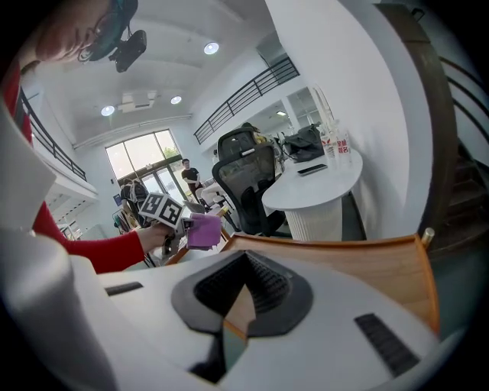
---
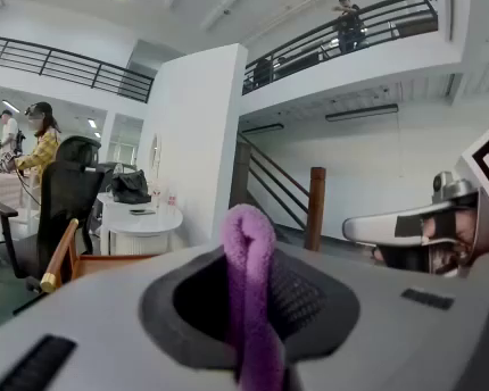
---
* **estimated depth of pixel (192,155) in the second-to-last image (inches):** 213.8
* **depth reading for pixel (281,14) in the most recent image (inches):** 122.9
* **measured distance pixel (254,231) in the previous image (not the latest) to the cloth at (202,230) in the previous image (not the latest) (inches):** 23.3
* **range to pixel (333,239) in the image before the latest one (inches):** 18.0
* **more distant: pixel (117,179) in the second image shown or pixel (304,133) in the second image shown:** pixel (304,133) in the second image shown
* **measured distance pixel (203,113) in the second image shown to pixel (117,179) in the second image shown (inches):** 32.5
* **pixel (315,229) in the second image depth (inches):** 81.5
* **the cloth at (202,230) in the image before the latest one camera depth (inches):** 15.7
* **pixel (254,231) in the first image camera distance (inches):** 36.0
